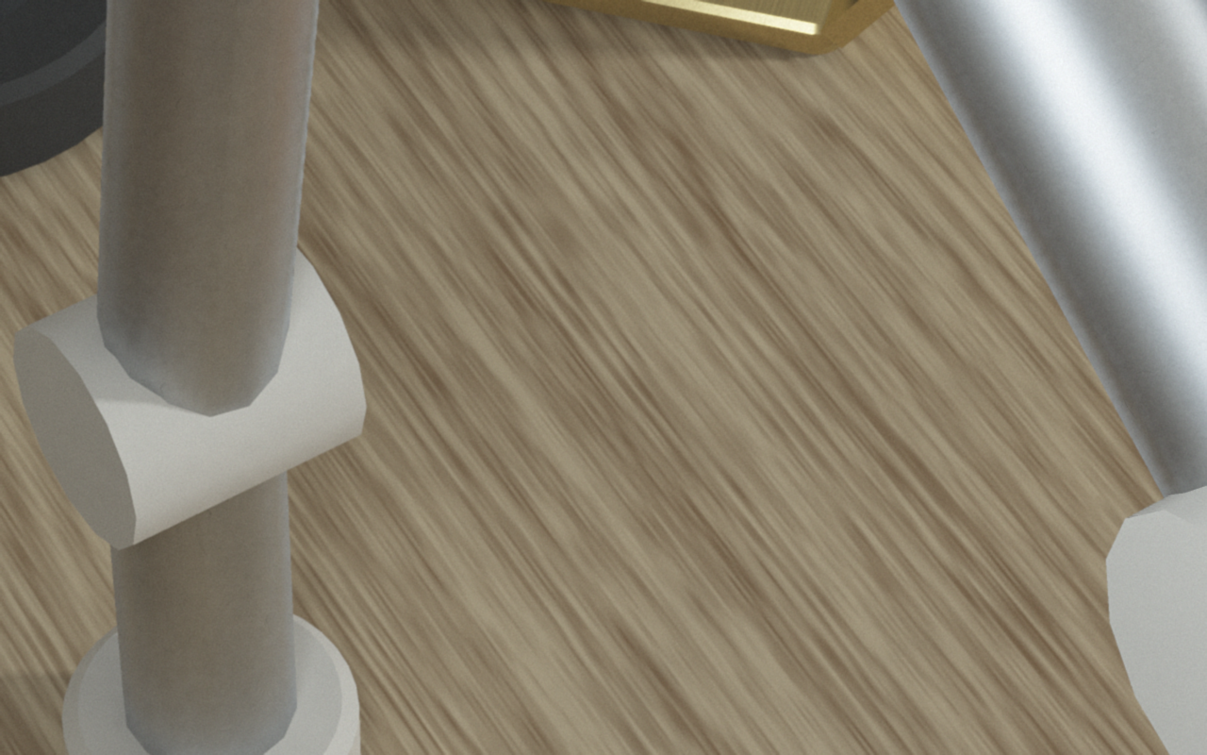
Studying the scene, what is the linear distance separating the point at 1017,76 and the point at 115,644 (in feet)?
1.784

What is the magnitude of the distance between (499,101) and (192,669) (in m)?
0.279

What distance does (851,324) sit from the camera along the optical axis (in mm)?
1321

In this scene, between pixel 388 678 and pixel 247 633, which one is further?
pixel 388 678

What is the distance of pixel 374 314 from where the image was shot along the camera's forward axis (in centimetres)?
132.0

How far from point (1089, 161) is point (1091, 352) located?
31mm

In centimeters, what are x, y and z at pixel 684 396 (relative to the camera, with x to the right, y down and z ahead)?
(2.1, 0.5, 130.3)

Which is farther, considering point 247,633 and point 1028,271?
point 1028,271

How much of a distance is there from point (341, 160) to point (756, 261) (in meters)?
0.120

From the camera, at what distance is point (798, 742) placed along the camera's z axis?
4.030 feet

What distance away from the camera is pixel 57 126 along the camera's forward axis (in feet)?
4.409

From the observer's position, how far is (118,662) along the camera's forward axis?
1.196m

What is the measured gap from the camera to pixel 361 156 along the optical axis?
4.459 feet

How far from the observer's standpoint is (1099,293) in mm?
703

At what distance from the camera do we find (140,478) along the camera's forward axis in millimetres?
1070

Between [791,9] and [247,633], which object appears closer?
[247,633]

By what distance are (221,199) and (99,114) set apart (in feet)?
1.164

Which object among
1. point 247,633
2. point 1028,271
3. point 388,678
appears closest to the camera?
point 247,633

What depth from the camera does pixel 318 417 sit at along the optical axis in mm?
1090

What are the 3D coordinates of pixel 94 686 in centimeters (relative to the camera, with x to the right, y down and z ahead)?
(-12.4, 7.5, 119.1)

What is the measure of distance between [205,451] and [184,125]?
0.112m

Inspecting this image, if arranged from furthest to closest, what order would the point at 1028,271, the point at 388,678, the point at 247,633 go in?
the point at 1028,271, the point at 388,678, the point at 247,633

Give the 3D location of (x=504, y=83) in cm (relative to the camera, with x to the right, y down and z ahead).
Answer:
(-2.8, -8.3, 137.9)
